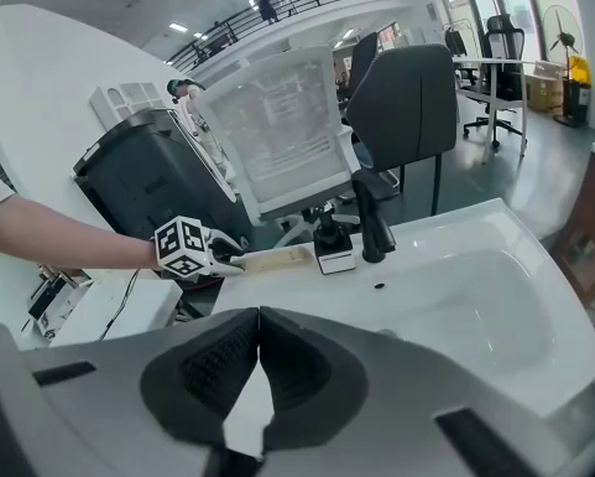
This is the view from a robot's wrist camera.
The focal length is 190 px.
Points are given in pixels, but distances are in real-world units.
The Euclidean distance from pixel column 269, row 263 to pixel column 371, row 300 measures 9.3in.
Pixel column 416, row 193 lies at a distance from pixel column 262, row 218 of about 41.1in.
Of the two, pixel column 269, row 263 and pixel column 371, row 300, the one nearest the camera is pixel column 371, row 300.
When pixel column 228, row 227 and pixel column 193, row 255 are compared by camera distance, the farther is pixel column 228, row 227.
Relative to the camera, pixel column 416, row 193 is deeper than pixel column 262, row 218 by 17.3in.
